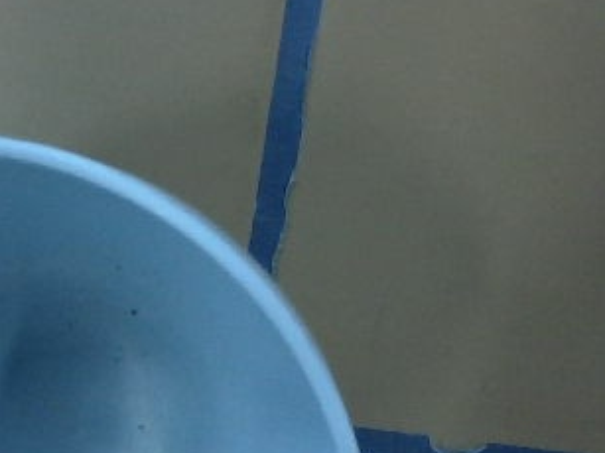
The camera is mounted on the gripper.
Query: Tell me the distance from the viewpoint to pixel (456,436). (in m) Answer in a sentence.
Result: Pixel (456,436) appears at a camera distance of 0.263 m.
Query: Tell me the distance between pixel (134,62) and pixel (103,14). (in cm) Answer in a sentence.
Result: The Euclidean distance from pixel (134,62) to pixel (103,14) measures 1.5 cm.
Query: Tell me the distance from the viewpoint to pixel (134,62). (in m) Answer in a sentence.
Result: Relative to the camera, pixel (134,62) sits at a depth of 0.250 m.
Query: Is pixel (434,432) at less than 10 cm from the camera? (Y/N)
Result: N.
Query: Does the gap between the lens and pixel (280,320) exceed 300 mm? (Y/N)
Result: N.
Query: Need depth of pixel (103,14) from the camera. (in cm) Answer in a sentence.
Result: From where the picture was taken, pixel (103,14) is about 24.9 cm away.
